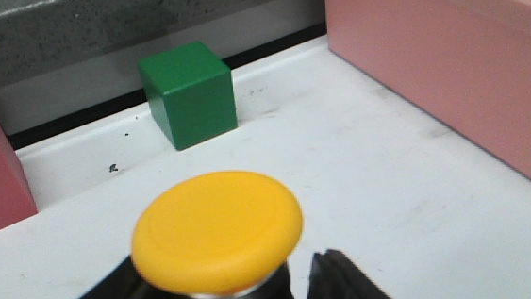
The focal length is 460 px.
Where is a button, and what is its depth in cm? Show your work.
Location: (215, 234)
Edge pixels: (134, 232), (300, 232)
Apparent size = 300 - 134 = 166 px
True size ≈ 3.6 cm
Distance from the camera = focal length × true size / apparent size = 460 × 3.6 / 166 = 10.0 cm
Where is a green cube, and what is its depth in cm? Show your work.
Location: (186, 80)
Edge pixels: (177, 48), (206, 139)
Apparent size = √((206 - 177)² + (139 - 48)²) = 96 px
True size ≈ 6.5 cm
Distance from the camera = focal length × true size / apparent size = 460 × 6.5 / 96 = 31.1 cm
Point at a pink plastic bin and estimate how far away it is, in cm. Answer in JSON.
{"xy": [455, 38], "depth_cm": 27.2}
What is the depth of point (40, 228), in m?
0.28
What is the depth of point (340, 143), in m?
0.31
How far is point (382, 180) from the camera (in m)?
0.29
